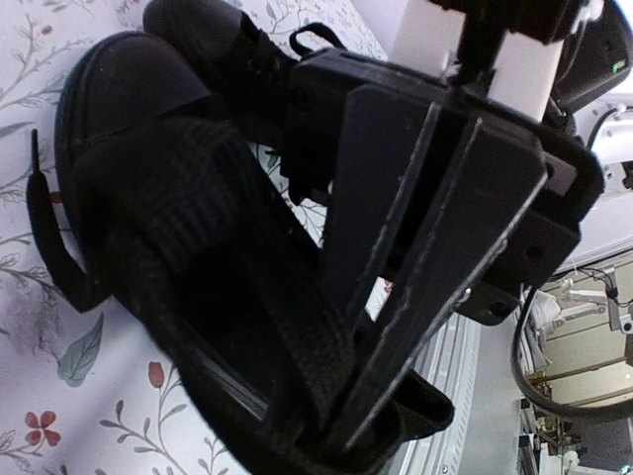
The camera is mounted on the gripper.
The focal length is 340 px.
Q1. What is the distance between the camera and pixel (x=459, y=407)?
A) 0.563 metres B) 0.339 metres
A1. B)

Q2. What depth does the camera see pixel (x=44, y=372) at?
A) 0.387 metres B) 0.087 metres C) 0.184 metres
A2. B)

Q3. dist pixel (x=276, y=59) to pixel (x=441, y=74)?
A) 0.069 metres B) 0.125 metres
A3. B)

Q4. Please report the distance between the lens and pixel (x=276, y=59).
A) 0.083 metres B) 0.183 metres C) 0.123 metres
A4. B)

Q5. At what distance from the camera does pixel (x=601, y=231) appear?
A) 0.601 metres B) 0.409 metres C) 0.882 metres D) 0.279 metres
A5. A)

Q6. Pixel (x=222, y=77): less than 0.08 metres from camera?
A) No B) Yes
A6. A)

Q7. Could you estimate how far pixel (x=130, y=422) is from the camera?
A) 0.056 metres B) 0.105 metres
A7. B)

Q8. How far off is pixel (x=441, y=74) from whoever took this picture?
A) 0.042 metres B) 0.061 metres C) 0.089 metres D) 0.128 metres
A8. C)

